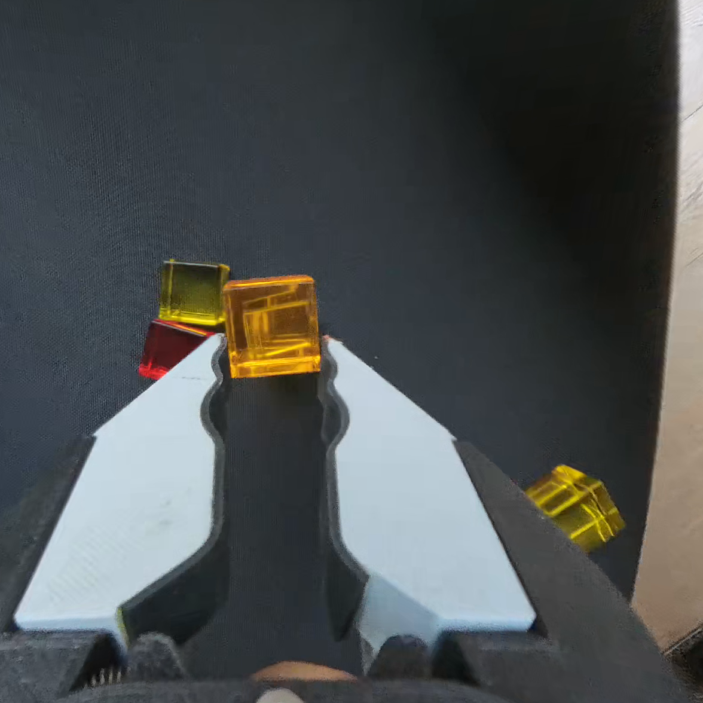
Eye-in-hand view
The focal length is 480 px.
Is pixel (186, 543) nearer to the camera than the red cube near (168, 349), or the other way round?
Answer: Pixel (186, 543)
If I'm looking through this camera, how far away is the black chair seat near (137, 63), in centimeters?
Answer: 19.7 cm
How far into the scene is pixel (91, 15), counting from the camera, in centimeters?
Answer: 19.2 cm
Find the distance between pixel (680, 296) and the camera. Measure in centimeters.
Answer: 77.7 cm
